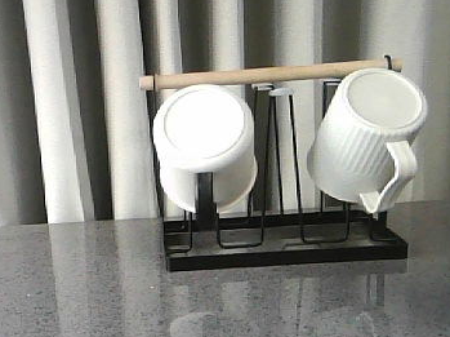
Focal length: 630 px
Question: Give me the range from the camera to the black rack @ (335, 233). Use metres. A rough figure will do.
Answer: Around 0.66 metres.

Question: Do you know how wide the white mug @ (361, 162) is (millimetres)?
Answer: Best guess: 84 millimetres.

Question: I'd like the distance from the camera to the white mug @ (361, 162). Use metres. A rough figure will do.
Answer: Estimated at 0.55 metres.

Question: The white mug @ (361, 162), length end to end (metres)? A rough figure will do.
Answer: It comes to about 0.12 metres.

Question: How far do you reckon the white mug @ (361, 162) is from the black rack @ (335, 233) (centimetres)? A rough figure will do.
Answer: About 13 centimetres.

